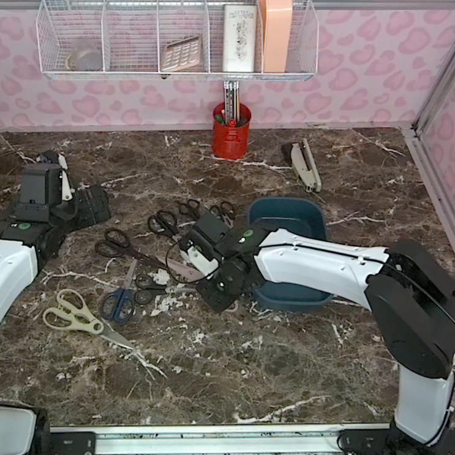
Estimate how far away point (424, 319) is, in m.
0.49
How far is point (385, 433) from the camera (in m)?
0.77
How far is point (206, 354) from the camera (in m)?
0.86
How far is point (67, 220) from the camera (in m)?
0.74
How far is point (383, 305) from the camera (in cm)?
48.6
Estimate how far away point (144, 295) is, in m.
0.93
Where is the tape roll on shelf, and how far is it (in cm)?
(84, 58), 94.4 cm
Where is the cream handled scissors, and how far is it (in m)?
(73, 315), 0.902 m
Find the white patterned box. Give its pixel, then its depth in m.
(239, 21), 0.940 m
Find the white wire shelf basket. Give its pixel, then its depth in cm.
(221, 28), 95.5 cm
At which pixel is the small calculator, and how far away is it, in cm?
(186, 54), 95.2 cm
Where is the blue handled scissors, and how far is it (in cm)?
(119, 306), 91.1 cm
